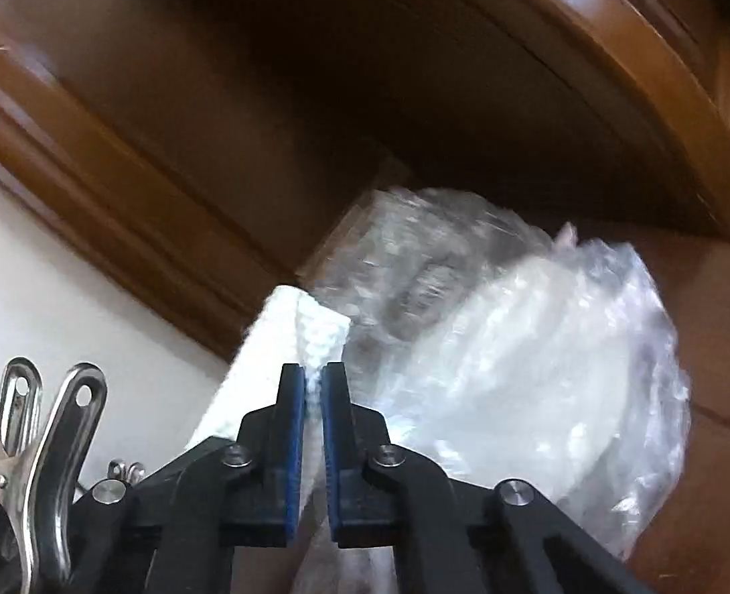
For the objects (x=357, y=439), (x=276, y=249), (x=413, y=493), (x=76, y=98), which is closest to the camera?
(x=413, y=493)

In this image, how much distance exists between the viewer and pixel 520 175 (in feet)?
0.641

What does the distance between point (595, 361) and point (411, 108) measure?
6.57 inches

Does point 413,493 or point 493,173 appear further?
point 493,173

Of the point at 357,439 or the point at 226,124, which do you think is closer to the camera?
the point at 357,439

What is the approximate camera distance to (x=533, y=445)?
105mm

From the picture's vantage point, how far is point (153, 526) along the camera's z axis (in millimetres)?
62

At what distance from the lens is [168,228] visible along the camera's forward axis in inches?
8.39

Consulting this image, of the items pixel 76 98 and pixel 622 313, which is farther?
pixel 76 98

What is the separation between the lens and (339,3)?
0.159 m

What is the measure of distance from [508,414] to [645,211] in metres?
0.107

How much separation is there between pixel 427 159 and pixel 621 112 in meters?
0.144

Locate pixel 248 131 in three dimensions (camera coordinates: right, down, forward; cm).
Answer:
(-6.9, -10.0, 22.7)

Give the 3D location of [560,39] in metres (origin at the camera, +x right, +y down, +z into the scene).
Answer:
(0.071, -0.086, 0.111)

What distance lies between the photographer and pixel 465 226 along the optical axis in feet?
0.559

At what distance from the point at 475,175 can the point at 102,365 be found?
0.279 metres

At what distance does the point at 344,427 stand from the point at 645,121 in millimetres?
144

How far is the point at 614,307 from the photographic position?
10.6cm

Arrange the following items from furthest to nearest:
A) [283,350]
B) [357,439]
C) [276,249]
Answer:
[276,249] → [283,350] → [357,439]

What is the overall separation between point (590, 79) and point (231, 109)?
0.194 metres

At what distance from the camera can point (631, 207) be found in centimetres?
14.9

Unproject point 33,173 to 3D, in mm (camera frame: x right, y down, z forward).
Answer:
(-181, -66, 165)

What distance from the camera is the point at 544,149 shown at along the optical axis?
0.547ft
